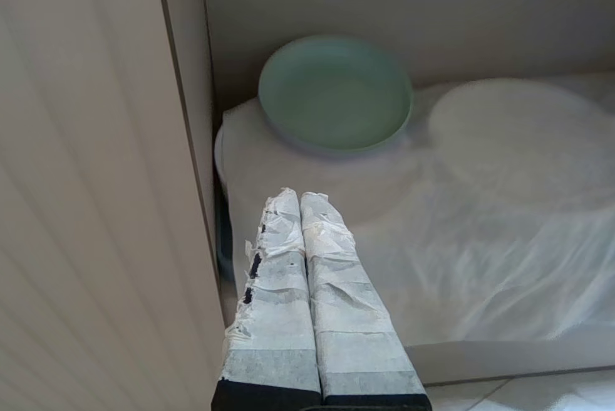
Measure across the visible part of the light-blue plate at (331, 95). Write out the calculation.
True size ≈ 20.0 cm
Endpoints: (258, 95), (411, 95)
Size in pixels = 411 - 258 = 153 px
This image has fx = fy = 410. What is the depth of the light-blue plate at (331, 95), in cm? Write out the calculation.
Distance = focal length × true size / size in pixels = 410 × 20.0 / 153 = 53.6 cm
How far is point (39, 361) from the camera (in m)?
0.507
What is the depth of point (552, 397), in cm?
78.1
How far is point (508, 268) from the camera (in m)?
0.454
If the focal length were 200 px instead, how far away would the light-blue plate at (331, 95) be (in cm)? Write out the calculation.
Distance = focal length × true size / size in pixels = 200 × 20.0 / 153 = 26.1 cm
